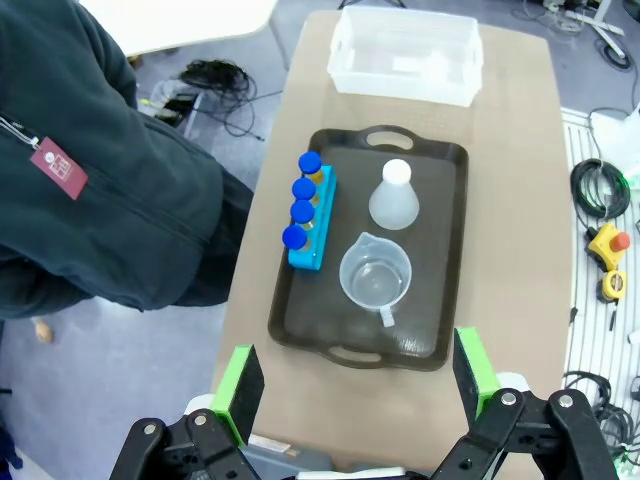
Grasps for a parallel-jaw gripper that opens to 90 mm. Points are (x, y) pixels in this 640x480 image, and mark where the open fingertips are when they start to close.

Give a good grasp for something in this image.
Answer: [[371, 183], [420, 187]]

